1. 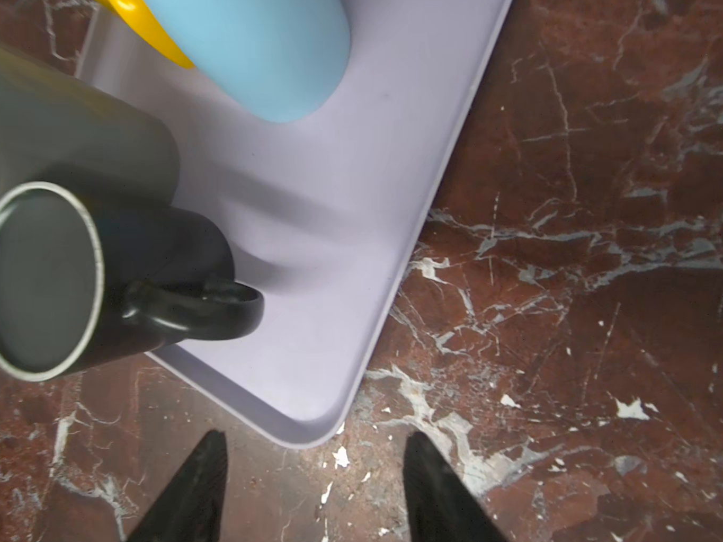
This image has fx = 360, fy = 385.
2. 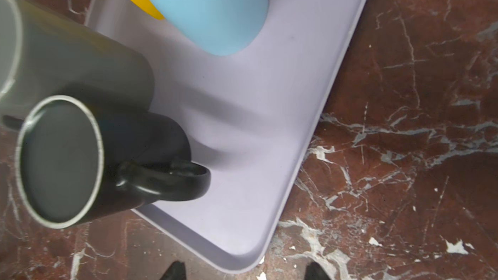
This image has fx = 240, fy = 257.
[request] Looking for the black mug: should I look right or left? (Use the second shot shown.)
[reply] left
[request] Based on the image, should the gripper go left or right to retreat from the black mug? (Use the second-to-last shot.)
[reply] right
